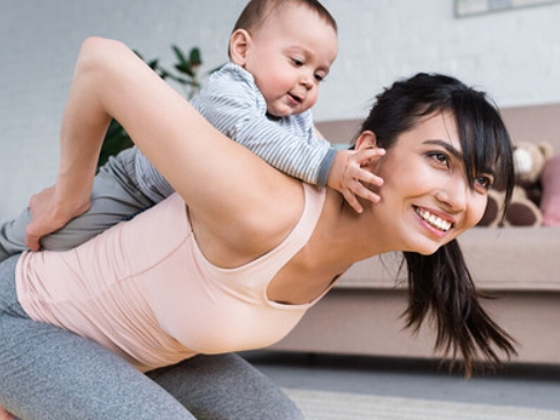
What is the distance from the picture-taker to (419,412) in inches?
85.5

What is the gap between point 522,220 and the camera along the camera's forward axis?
276 cm

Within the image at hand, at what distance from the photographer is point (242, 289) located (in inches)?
46.6

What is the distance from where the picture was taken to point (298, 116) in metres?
1.41

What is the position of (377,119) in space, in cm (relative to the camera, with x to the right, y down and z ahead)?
(15, -14, 119)

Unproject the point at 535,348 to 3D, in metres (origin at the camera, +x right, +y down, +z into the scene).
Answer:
(0.83, 0.45, 2.54)

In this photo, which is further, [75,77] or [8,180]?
[8,180]

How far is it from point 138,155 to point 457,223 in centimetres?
58

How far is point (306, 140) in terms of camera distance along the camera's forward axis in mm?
1249

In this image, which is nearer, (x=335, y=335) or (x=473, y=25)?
(x=335, y=335)

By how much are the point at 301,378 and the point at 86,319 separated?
1652mm

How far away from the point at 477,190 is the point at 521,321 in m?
1.53

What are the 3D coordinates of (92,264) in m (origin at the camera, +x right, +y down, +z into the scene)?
(-0.32, 0.09, 1.36)

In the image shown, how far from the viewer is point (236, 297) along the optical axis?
3.93ft

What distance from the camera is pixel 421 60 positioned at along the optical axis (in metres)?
4.08

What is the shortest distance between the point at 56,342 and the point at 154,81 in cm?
49

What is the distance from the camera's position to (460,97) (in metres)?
1.16

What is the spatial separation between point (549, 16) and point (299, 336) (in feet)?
6.57

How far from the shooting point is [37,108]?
555 centimetres

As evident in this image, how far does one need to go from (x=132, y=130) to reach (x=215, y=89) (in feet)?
0.63

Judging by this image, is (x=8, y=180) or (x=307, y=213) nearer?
(x=307, y=213)

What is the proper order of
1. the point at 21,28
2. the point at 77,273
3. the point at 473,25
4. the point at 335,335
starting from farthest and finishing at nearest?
the point at 21,28, the point at 473,25, the point at 335,335, the point at 77,273

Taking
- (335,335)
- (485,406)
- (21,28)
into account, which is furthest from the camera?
(21,28)
